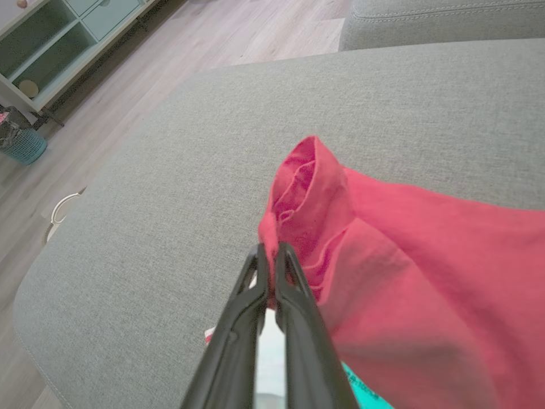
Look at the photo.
please estimate depth for pixel (296, 38)
(Unit: centimetres) Round it. Spell it out. One hundred twenty-one centimetres.
please estimate depth for pixel (41, 83)
(Unit: centimetres) Round it. Spell it out. One hundred eighty-six centimetres.
please estimate depth for pixel (45, 313)
(Unit: centimetres) Round it. Spell it out. Thirty centimetres.
please estimate depth for pixel (123, 58)
(Unit: centimetres) Round it. Spell it out. One hundred ninety-eight centimetres.
please estimate depth for pixel (17, 195)
(Unit: centimetres) Round it. Spell it out. One hundred fifty-four centimetres.
